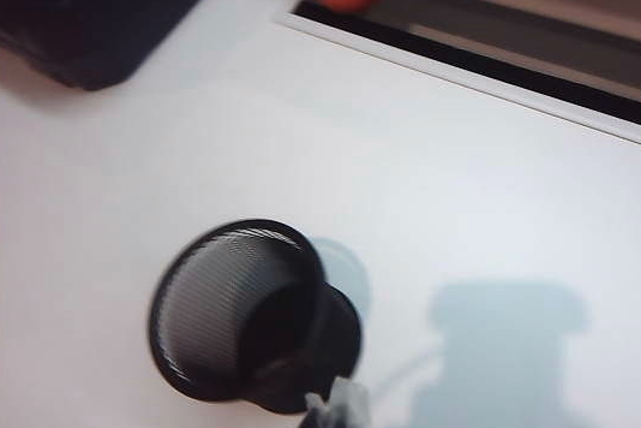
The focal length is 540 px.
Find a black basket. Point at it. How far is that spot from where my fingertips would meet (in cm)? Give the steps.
Where the fingertips would meet: pixel (326, 415), depth ≈ 9.6 cm
Black basket: pixel (249, 325), depth ≈ 35.8 cm
Forward = object depth - fingertip depth = 35.8 - 9.6 = 26.2 cm
Right of the fingertips ≈ -7.5 cm
Down from the fingertips ≈ 4.3 cm
Distance = √(forward² + right² + down²) = √(26.2² + (-7.5)² + 4.3²) = 27.6 cm
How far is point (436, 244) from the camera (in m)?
0.368
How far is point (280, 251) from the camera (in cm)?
31.2
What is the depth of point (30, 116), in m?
0.510
